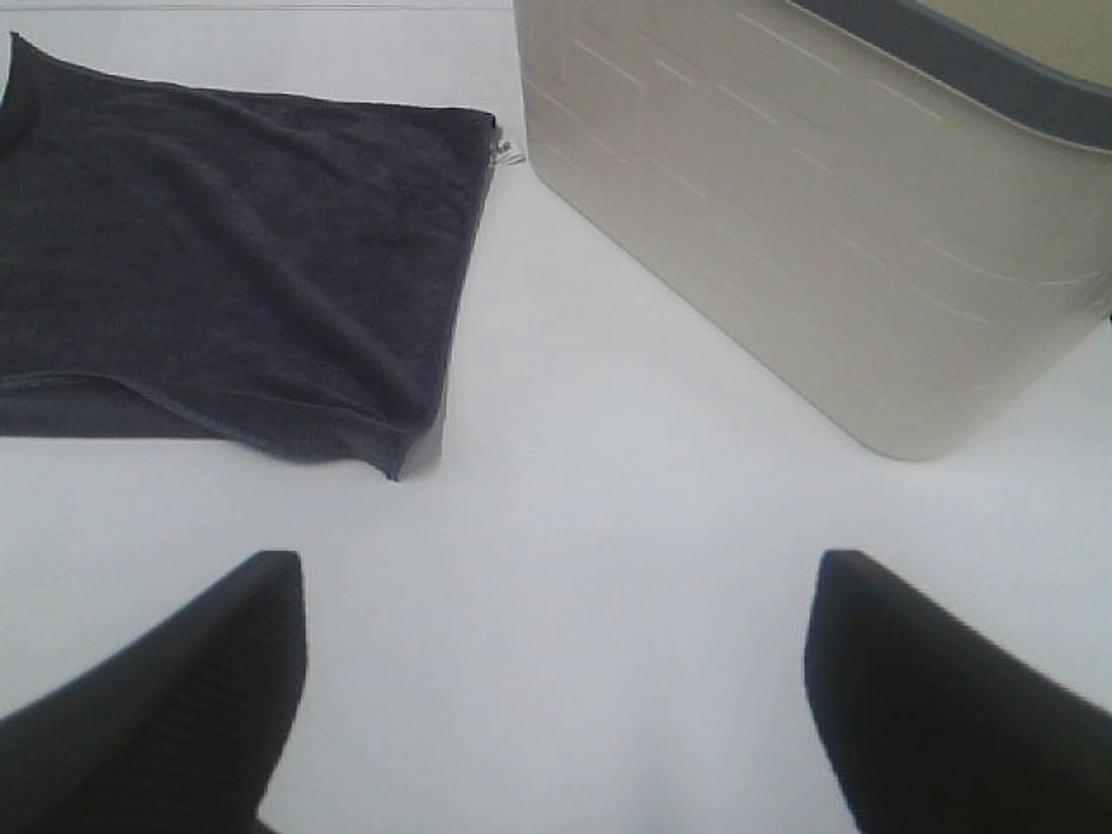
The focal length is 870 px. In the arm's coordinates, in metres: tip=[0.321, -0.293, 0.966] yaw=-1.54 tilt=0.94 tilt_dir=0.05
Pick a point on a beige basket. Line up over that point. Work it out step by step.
Beige basket: at (817, 244)
Going straight down, the gripper lands at: (557, 830)
Gap right in the picture ≈ 0.113 m
Gap up in the picture ≈ 0.211 m
Picture right, in the arm's axes = (cos(yaw), sin(yaw)) = (cos(-1.54), sin(-1.54)) = (0.031, -1.000)
Picture up, in the arm's axes = (-sin(yaw), cos(yaw)) = (1.000, 0.031)
Move = gap right * picture right + gap up * picture up = 0.113 * (0.031, -1.000) + 0.211 * (1.000, 0.031) = (0.215, -0.106) m
New position = tip + move = (0.321, -0.293) + (0.215, -0.106) = (0.536, -0.399) m
Length of the move = sqrt(0.215^2 + (-0.106)^2) = 0.240 m
Already lined up (within 0.02 m)? 0.240 >= 0.02, so no
